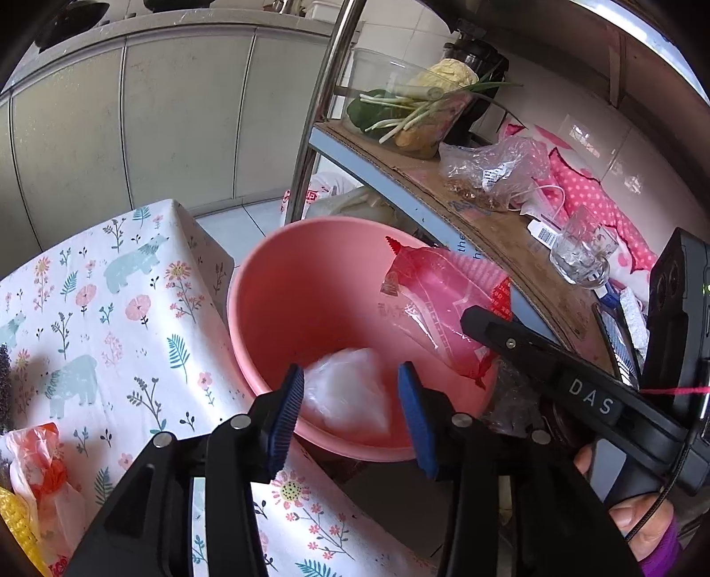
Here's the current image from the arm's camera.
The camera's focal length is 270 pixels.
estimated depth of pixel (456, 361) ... 17 cm
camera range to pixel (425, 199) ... 32 cm
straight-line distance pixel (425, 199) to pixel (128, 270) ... 33 cm
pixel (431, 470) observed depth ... 7 cm
